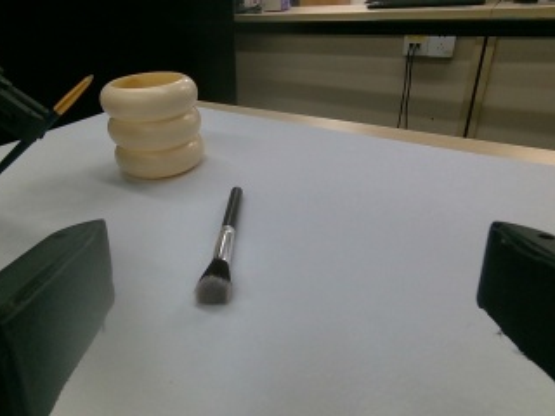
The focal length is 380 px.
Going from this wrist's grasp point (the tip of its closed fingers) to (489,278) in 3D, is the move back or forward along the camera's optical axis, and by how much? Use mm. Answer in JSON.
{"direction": "back", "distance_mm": 29}

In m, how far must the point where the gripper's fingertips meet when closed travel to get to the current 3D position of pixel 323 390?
0.12

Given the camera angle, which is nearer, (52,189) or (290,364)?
(290,364)

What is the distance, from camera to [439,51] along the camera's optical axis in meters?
1.36

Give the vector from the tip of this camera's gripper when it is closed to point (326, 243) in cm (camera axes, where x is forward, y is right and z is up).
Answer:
(18.6, 3.5, -2.2)

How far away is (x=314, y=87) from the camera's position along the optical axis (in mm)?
1665

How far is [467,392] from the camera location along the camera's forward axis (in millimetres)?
187

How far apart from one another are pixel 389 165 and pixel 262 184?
14.2cm

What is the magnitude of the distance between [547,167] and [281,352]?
354 mm

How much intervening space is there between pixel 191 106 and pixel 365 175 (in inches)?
7.78

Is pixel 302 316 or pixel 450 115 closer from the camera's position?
pixel 302 316

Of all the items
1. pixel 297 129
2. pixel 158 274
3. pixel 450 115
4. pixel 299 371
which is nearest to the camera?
pixel 299 371

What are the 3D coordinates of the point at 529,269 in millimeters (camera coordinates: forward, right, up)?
(73, 47, -12)

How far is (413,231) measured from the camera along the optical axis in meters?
0.31

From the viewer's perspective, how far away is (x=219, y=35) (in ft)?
4.58

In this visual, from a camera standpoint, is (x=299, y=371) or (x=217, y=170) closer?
(x=299, y=371)

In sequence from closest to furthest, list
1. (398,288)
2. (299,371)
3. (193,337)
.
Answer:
(299,371), (193,337), (398,288)

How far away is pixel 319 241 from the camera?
30.1 cm

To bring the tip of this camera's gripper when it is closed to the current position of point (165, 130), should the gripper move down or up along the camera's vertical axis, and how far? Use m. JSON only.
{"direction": "up", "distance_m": 0.086}

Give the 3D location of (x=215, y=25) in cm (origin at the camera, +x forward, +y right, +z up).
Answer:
(136.7, -22.7, 67.2)

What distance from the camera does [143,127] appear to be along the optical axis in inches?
14.79

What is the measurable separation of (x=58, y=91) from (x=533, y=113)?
1509 millimetres

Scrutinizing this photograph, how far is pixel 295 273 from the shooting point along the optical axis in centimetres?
27.0

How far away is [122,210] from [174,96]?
125 mm

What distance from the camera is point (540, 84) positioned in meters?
1.29

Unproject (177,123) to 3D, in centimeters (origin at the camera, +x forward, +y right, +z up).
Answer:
(39.0, -10.5, 8.8)
